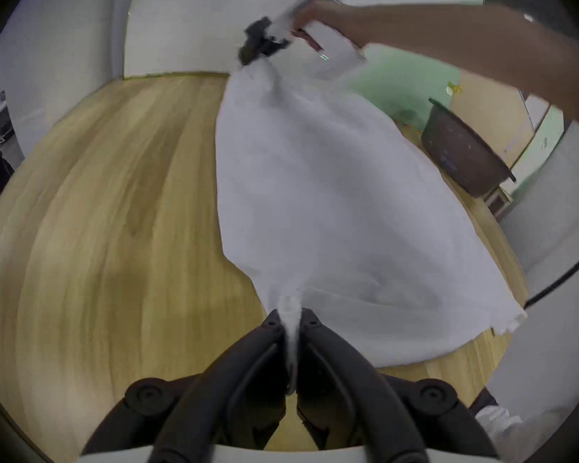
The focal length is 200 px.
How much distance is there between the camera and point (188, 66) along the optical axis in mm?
354

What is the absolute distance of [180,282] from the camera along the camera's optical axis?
0.121m

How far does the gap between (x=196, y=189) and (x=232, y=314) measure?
4.60 inches

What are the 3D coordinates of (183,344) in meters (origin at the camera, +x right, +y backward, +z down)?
(-0.063, -0.098, 0.068)

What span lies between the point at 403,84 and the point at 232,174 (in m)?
0.715

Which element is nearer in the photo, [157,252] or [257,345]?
[257,345]

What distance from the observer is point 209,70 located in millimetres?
383

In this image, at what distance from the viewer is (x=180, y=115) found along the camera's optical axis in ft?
0.789

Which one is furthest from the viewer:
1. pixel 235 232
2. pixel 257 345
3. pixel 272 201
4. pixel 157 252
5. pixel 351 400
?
pixel 272 201

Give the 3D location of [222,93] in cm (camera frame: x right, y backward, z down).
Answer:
(-13.3, -32.3, -27.2)

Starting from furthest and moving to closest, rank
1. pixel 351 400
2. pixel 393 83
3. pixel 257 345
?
pixel 393 83
pixel 257 345
pixel 351 400

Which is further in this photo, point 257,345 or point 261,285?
point 261,285

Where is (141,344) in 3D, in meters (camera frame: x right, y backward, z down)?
(-0.090, -0.088, 0.069)

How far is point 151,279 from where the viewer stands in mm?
115

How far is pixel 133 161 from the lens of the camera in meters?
0.168

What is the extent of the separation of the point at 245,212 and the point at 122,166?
0.494 feet

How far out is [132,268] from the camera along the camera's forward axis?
4.49 inches

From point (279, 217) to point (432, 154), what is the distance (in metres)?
0.582

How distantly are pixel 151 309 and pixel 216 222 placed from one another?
8.4 centimetres

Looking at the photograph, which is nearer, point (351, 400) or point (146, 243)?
point (351, 400)

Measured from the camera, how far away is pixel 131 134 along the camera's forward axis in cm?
19.1

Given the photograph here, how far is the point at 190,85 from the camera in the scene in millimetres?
322

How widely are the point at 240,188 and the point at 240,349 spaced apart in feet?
0.477
